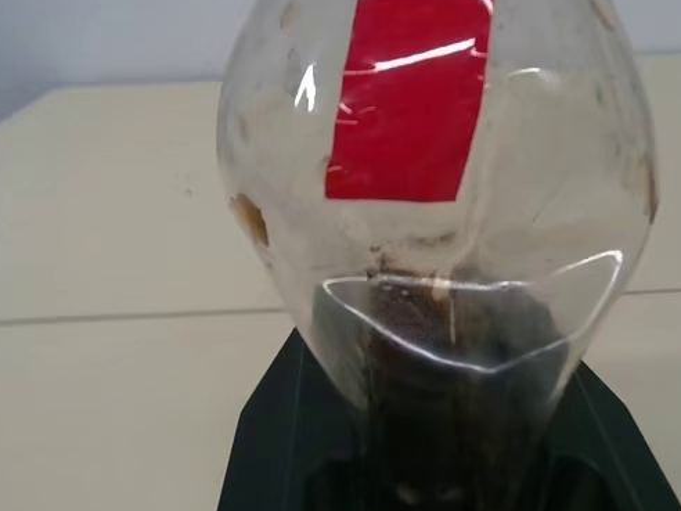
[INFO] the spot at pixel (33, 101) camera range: 54.1 centimetres
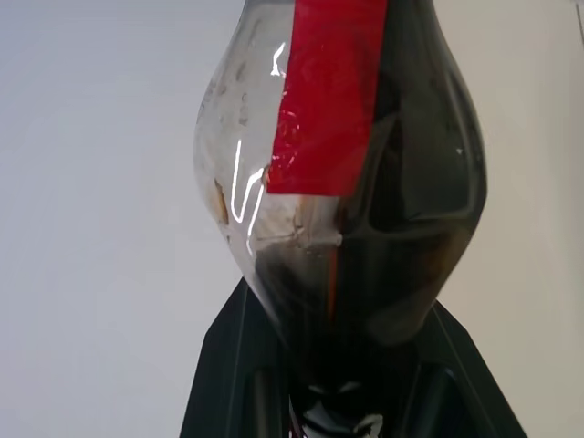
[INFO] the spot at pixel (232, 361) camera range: 6.2 centimetres
